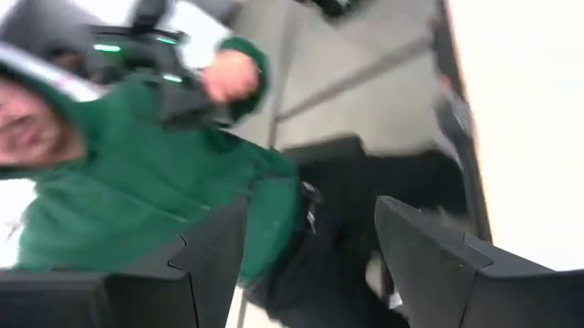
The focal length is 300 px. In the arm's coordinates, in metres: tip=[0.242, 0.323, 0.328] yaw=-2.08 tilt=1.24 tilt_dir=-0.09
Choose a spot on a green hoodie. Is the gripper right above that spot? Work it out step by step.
Green hoodie: pixel (137, 190)
Going straight down, the gripper lands at: (571, 326)
Offset right in the image: about -0.347 m
Offset up in the image: about 0.178 m
Image right, in the arm's axes = (cos(yaw), sin(yaw)) = (cos(-2.08), sin(-2.08)) = (-0.487, -0.873)
Image up, in the arm's axes = (-sin(yaw), cos(yaw)) = (0.873, -0.487)
Move = offset right * image right + offset up * image up = -0.347 * (-0.487, -0.873) + 0.178 * (0.873, -0.487) = (0.324, 0.216) m
Goal = tip + move = (0.242, 0.323) + (0.324, 0.216) = (0.566, 0.539) m
Length of the move = sqrt(0.324^2 + 0.216^2) = 0.389 m
Lined up (within 0.02 m)? 0.389 >= 0.02, so no
